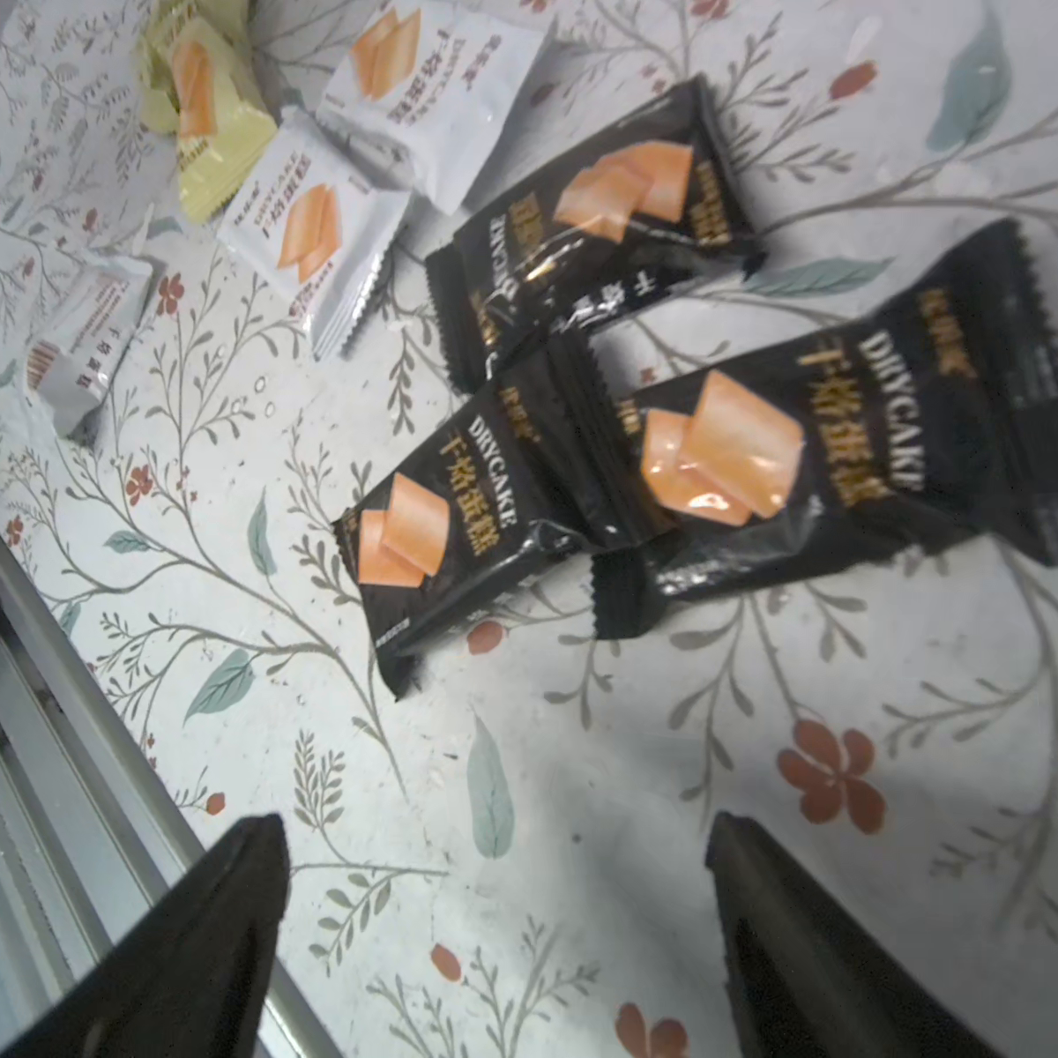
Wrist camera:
- Does the black packet at (522,270) measure less than 0.02 m from side to side? Write 1 for yes and 0 for no.
- 0
- The black packet at (522,270) — real length?
- 0.081 m
